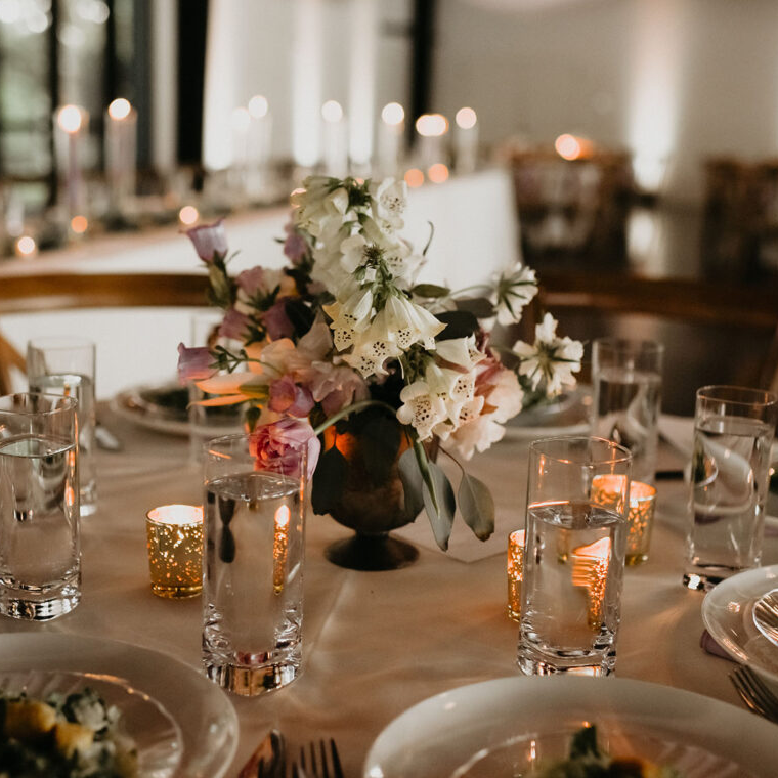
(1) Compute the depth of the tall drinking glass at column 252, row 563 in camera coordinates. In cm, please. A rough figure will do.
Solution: 116 cm
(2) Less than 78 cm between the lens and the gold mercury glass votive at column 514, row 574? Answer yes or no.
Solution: no
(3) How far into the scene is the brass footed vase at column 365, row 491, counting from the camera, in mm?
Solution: 1374 mm
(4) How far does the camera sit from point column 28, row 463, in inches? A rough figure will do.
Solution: 49 in
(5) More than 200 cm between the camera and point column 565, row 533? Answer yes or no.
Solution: no
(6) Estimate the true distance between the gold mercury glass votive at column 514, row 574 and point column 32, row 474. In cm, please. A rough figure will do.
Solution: 37 cm
